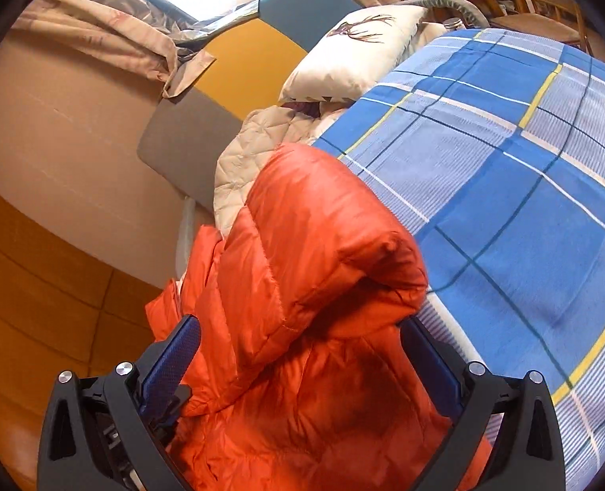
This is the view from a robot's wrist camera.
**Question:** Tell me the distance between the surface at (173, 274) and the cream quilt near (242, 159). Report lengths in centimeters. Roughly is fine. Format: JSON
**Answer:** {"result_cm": 114}

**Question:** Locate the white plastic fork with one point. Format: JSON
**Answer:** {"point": null}

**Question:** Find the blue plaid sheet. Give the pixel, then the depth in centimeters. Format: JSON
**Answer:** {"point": [500, 183], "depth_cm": 13}

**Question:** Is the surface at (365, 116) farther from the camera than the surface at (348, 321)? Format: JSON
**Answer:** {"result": true}

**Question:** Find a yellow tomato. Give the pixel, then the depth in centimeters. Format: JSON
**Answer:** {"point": null, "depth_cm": null}

